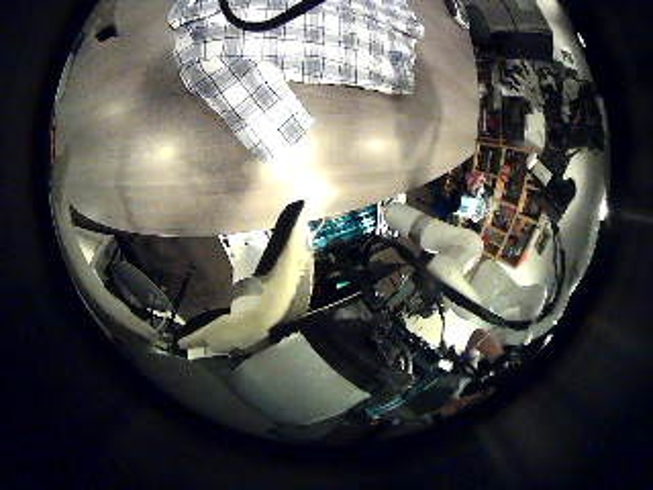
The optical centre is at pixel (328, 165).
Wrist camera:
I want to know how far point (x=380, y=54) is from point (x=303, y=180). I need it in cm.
Approximately 29.4 centimeters.

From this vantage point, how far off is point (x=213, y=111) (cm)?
Approximately 19.2 centimeters.

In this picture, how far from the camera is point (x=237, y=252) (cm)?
Approximately 29.9 centimeters.

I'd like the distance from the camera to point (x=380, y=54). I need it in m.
Approximately 0.260 meters.

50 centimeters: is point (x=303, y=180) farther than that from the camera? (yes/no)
No.

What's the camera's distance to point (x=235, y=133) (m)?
Approximately 0.195 meters.

